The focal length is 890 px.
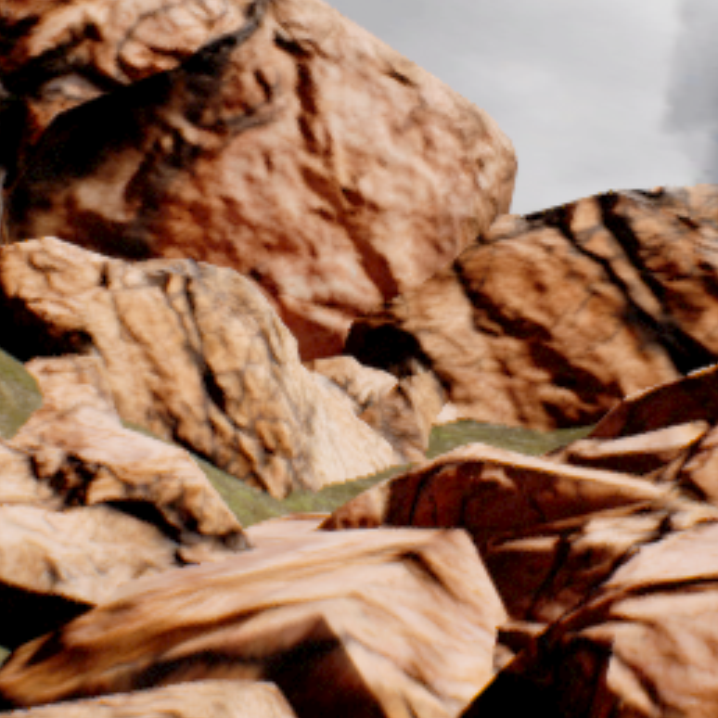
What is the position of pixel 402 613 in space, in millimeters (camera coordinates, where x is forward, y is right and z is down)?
(11173, 526, 2789)

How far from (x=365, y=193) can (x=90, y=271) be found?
1652cm

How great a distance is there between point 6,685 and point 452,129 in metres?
32.6

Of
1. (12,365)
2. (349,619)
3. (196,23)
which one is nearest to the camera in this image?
(349,619)

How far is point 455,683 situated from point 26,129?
82.2ft

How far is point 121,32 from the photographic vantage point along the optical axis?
30.4m

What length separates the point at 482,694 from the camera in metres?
9.85

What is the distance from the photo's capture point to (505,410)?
3254cm

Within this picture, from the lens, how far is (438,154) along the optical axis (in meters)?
38.9

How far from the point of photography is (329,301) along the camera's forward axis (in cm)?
3571

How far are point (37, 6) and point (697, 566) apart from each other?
1090 inches

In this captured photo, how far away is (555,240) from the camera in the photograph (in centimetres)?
3857

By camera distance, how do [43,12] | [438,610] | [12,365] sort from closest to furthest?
[438,610], [12,365], [43,12]

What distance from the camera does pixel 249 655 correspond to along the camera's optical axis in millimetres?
10428

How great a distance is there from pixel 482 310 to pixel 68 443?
22.2m

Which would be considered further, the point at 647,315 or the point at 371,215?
the point at 371,215

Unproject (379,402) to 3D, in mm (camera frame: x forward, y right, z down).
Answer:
(29773, 711, 1155)

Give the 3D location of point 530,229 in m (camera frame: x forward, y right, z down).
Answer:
(39.53, 7.72, -5.93)

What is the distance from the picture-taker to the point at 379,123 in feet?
123

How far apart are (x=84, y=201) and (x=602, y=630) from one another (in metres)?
28.4

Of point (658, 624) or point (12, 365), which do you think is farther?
point (12, 365)

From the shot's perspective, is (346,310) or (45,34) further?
(346,310)

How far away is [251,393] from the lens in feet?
72.6
